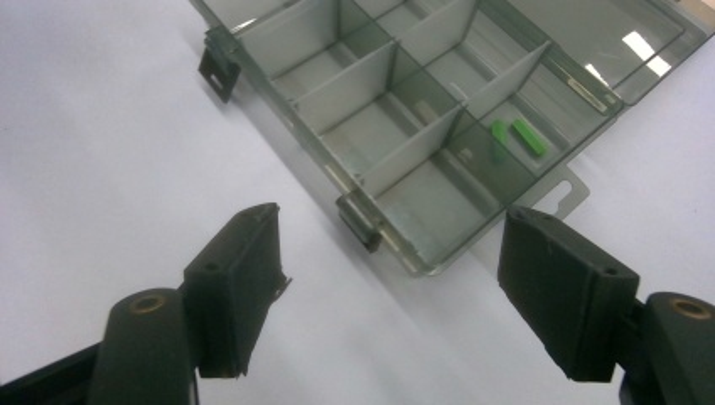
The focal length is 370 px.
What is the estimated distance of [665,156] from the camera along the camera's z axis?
8.35 inches

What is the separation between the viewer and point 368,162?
20.5cm

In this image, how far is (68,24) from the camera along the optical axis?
230 millimetres

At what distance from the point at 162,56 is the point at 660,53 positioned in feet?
1.03

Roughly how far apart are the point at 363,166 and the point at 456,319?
93 millimetres

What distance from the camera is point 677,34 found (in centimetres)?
23.7

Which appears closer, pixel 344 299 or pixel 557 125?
pixel 344 299

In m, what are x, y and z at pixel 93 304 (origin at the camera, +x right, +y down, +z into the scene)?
(-0.126, 0.049, 0.175)

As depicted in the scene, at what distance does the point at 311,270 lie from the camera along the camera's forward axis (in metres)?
0.18

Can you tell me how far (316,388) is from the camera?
0.17m

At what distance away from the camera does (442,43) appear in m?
0.22

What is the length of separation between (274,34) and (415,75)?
0.08 metres

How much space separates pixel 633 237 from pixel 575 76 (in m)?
0.09

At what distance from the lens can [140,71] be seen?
0.22 meters

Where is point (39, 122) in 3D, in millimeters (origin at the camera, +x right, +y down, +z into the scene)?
(-180, -45, 206)

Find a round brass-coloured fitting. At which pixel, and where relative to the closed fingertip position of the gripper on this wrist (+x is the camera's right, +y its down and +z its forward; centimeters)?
(147, 304), offset (-4.5, 1.1, -4.9)

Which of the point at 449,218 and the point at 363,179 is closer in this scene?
the point at 363,179

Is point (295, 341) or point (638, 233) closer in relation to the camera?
point (295, 341)
